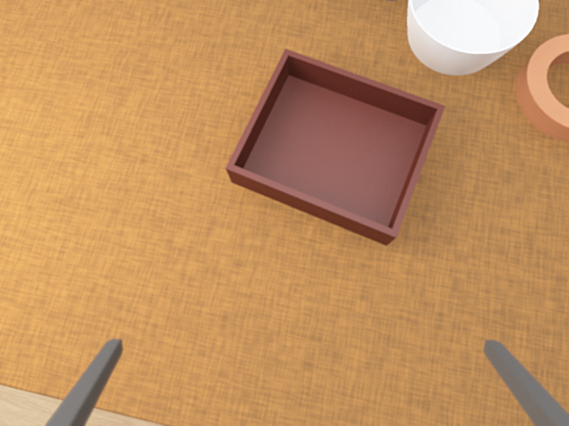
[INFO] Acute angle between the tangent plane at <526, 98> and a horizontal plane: 90 deg
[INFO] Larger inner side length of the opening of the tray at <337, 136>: 16 cm
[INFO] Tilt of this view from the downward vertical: 15 deg
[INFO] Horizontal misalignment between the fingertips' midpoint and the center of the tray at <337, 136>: 19 cm
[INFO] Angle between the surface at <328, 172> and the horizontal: 0 deg
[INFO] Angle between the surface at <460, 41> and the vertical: 90 deg
